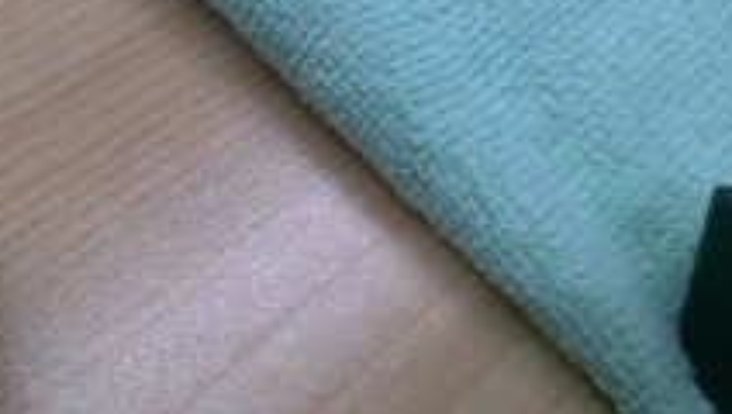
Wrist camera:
Distance of the surface at (650,136) from camera < 3 inches? Yes or no?

no

camera to the cloth at (640,32) distance pls
(in inches) Roughly is fine.

4

Check whether the distance from the camera to the surface at (112,229) exceeds 2 inches. Yes or no?

yes

How far from the camera would you say the surface at (561,215) is in inches? Roughly is fine.

4

I need the actual distance from the surface at (70,77) to the surface at (561,215), not the on-screen one. (in inches) Roughly is fine.

3

